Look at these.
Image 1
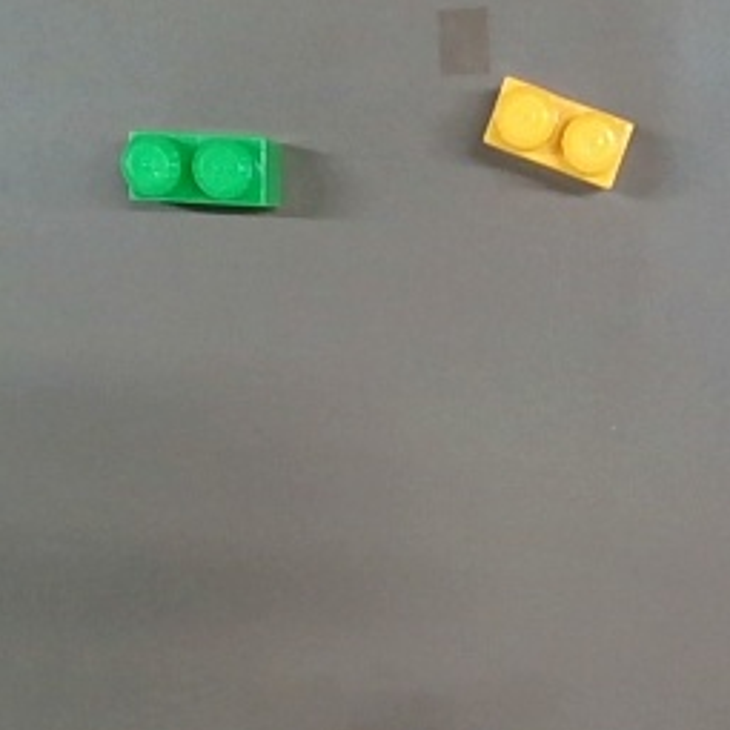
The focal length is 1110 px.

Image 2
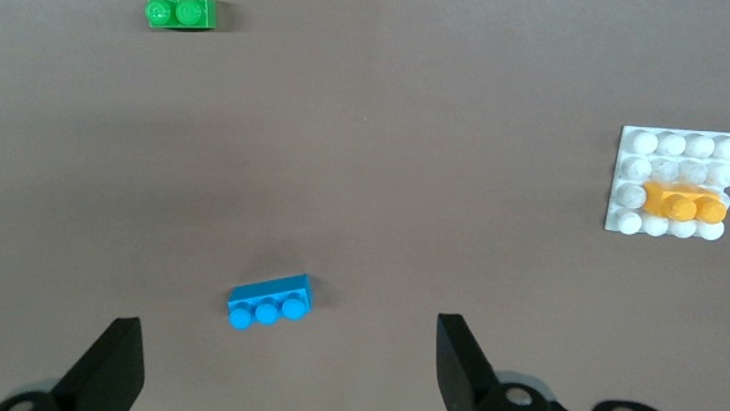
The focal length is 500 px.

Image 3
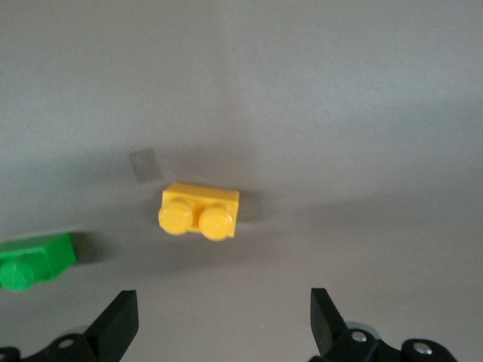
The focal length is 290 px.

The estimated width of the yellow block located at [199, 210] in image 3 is 6.1cm.
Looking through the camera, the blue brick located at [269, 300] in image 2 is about 58.0cm away.
